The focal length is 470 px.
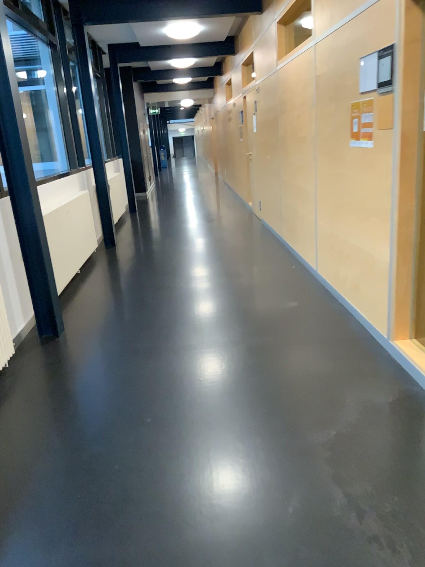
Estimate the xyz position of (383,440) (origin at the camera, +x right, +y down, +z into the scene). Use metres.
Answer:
(0.79, 0.75, 2.15)

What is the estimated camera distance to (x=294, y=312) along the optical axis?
3727mm

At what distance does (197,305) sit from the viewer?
4.02m

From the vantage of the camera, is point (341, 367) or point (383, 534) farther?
point (341, 367)

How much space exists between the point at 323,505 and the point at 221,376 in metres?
1.13

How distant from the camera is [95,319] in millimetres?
3924

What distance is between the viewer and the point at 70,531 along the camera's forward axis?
5.84ft

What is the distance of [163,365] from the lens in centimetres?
304

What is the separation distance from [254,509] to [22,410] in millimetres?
1482

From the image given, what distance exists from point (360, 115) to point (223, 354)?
180 centimetres

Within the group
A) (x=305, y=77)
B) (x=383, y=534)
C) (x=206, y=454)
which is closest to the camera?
(x=383, y=534)

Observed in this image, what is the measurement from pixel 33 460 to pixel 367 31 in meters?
3.05

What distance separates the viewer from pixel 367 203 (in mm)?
3115

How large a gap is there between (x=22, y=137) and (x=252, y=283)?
2326 millimetres

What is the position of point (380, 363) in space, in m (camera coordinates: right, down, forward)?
(1.02, 0.52, 2.83)

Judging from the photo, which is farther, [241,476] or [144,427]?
[144,427]

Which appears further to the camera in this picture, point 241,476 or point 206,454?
point 206,454

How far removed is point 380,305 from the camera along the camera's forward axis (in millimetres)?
3039

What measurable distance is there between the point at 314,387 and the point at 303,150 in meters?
2.70

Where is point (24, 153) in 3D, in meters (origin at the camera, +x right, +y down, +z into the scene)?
(-1.35, -0.90, 3.40)

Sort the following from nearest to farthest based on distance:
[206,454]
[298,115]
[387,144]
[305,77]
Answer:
1. [206,454]
2. [387,144]
3. [305,77]
4. [298,115]

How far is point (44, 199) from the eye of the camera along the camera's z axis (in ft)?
14.6

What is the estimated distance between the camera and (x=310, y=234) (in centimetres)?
465
